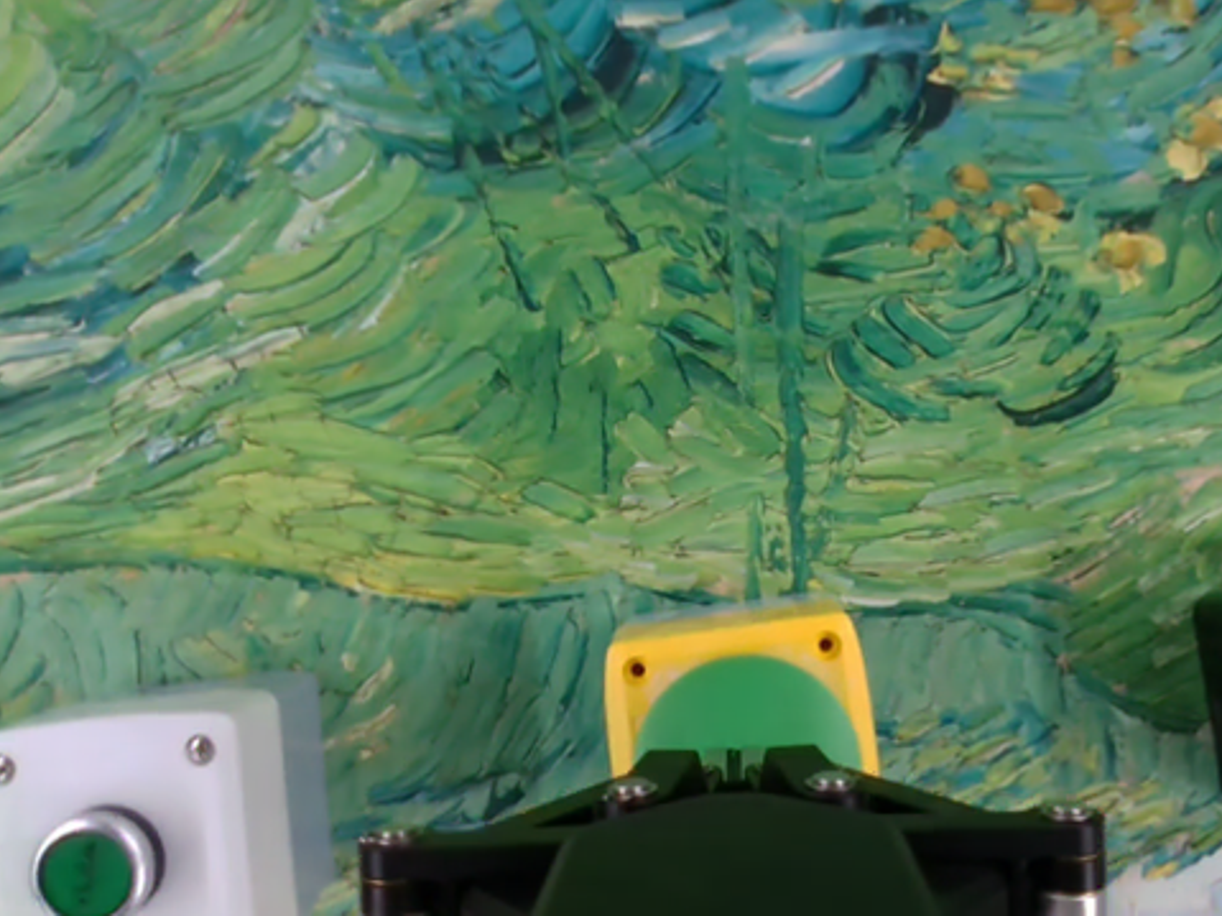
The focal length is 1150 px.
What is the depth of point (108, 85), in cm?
37.9
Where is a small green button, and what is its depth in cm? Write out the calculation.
Pixel: (85, 868)
Edges: (39, 873), (133, 873)
Apparent size = 133 − 39 = 94 px
Actual size ≈ 2.4 cm
Depth = focal length × actual size ÷ apparent size = 1150 × 2.4 ÷ 94 = 29.4 cm
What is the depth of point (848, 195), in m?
0.39
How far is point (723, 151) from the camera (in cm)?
38.8
